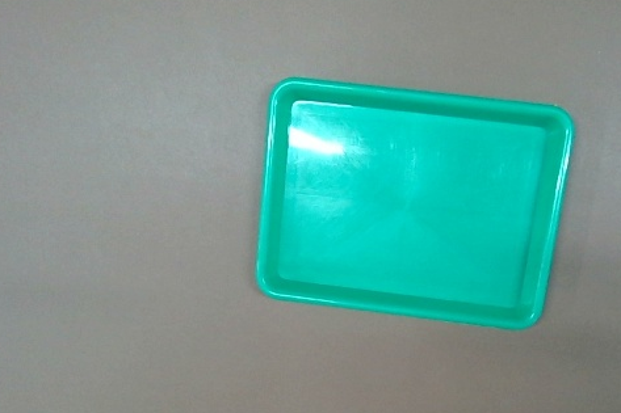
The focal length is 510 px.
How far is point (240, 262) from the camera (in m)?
0.625
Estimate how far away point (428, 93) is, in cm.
55.5
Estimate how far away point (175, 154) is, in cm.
60.5
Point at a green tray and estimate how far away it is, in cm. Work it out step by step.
Location: (411, 202)
Edges: (263, 186), (558, 220)
Size in pixels = sqrt((558 - 263)^2 + (220 - 186)^2) = 297 px
Physical size: about 33.5 cm
Distance from the camera = focal length * physical size / size in pixels = 510 * 33.5 / 297 = 57.5 cm
